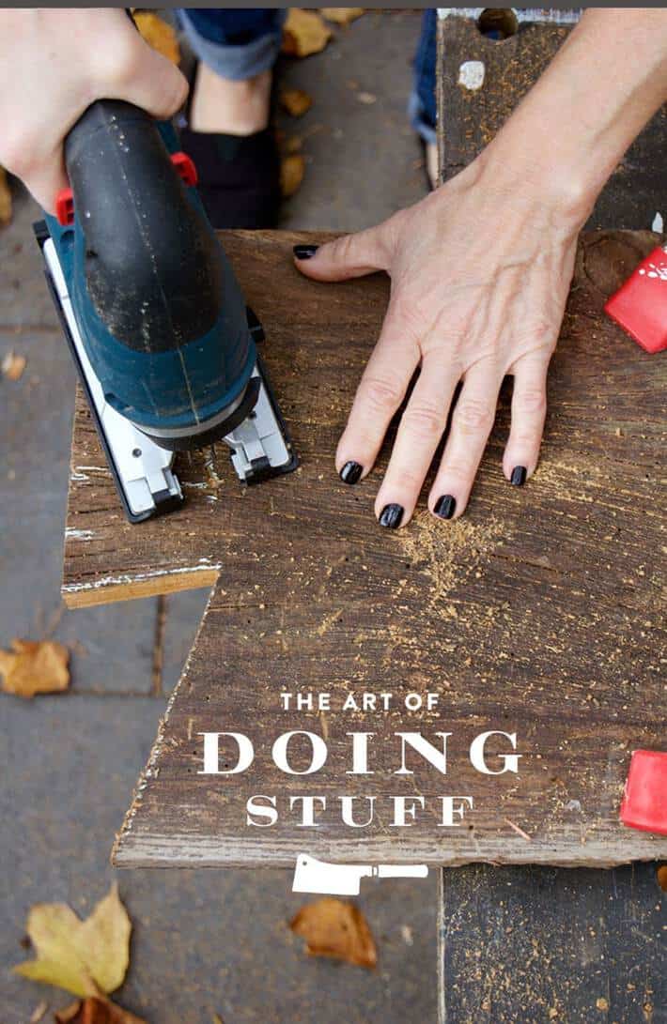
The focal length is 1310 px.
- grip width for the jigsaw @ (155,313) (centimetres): 8.4
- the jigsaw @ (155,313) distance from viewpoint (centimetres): 60.6
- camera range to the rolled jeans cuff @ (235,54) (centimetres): 113.1
